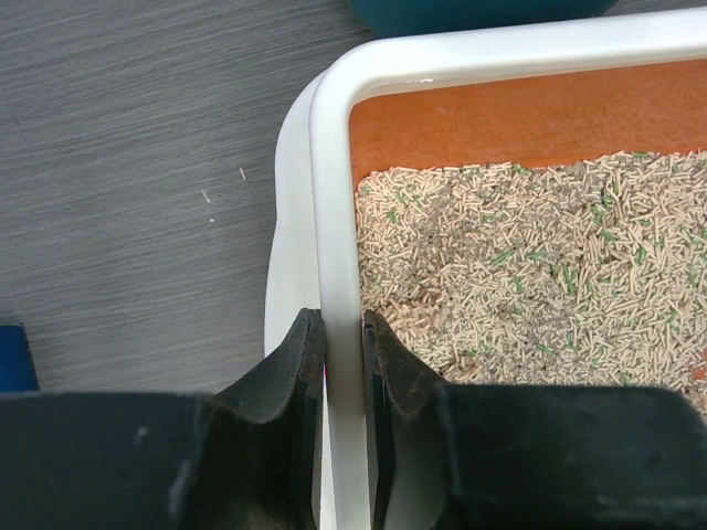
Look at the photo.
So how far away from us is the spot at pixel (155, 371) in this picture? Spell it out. Thirty-one centimetres
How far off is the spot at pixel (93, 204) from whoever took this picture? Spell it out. Thirty-one centimetres
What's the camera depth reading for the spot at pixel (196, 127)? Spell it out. Thirty-one centimetres
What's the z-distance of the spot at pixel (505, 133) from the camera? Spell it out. Twenty-two centimetres
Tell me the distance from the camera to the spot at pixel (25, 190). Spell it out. Thirty-one centimetres
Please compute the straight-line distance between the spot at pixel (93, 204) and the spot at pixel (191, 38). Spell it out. Fourteen centimetres
